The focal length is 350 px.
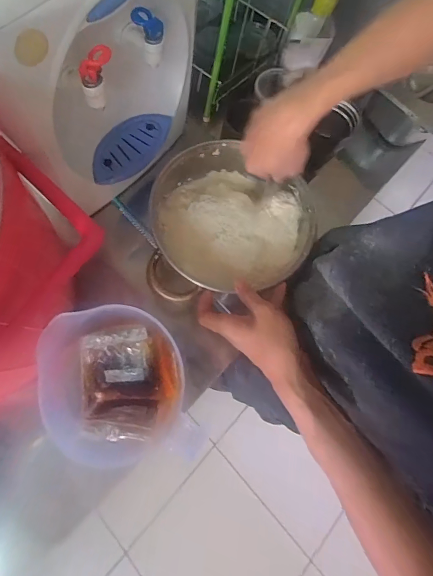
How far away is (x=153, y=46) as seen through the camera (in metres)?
0.349

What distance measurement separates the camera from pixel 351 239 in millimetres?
385

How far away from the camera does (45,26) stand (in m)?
0.236

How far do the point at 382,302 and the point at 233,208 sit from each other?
29.3 cm

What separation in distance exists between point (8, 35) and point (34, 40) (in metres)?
0.024

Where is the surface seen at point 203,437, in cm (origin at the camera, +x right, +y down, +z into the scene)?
(-6.8, 48.8, 141.8)

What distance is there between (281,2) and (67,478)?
1.537 meters

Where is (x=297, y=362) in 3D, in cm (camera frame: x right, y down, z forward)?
(7.9, 6.7, 41.5)

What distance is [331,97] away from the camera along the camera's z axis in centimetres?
33.8

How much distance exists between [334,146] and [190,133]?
0.962ft

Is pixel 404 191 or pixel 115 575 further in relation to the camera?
pixel 404 191

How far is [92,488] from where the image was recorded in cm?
128.3

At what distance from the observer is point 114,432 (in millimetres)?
413

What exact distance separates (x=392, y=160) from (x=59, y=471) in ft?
4.492

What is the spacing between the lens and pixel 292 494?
1.436 meters

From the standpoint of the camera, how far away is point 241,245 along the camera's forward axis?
541mm

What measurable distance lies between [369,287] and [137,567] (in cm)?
145.2

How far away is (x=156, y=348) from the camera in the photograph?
458 millimetres

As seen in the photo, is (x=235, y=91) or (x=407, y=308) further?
(x=235, y=91)

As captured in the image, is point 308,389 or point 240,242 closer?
point 308,389

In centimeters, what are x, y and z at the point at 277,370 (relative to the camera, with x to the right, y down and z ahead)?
(5.8, 7.5, 41.4)

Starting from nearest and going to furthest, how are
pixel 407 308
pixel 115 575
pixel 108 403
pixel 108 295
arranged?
pixel 407 308 < pixel 108 403 < pixel 108 295 < pixel 115 575

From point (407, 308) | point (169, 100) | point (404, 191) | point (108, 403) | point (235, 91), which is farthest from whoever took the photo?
point (404, 191)
